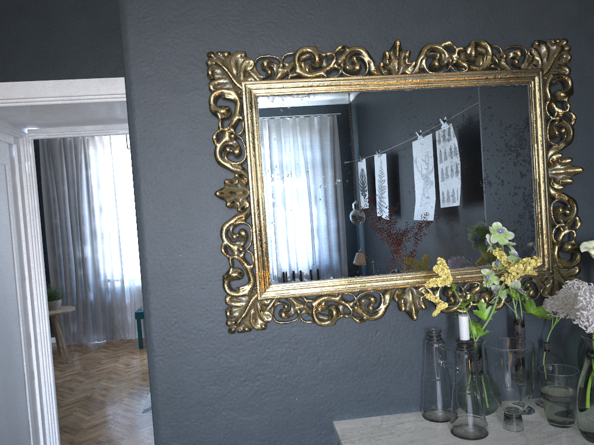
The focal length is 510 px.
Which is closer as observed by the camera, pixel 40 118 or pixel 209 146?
pixel 209 146

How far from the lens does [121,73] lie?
8.15 feet

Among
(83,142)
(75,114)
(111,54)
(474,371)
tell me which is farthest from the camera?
(83,142)

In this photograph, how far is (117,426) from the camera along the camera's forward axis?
4.01 metres

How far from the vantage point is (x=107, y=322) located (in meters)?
6.94

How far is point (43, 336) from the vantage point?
3370 mm

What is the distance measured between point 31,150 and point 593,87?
3.18 metres

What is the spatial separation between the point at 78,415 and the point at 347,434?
367 cm

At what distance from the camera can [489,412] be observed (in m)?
1.42

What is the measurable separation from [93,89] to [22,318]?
1.60 meters

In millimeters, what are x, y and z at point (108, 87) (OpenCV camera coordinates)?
(-897, -680, 2444)

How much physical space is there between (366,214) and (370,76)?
0.38 m

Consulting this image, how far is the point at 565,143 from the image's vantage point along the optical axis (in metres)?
1.49

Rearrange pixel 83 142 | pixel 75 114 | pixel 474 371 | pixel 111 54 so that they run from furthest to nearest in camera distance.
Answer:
pixel 83 142
pixel 75 114
pixel 111 54
pixel 474 371

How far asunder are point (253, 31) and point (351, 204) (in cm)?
55

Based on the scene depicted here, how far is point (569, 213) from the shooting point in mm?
1489

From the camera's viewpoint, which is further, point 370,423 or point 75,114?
point 75,114

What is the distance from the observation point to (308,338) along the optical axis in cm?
147

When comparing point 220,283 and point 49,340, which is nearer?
point 220,283

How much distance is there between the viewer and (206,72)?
141cm

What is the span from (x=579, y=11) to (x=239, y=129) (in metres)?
1.07

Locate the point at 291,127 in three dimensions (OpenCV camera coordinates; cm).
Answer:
(-2, -28, 142)

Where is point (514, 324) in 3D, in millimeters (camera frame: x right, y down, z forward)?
(611, 263, 1447)
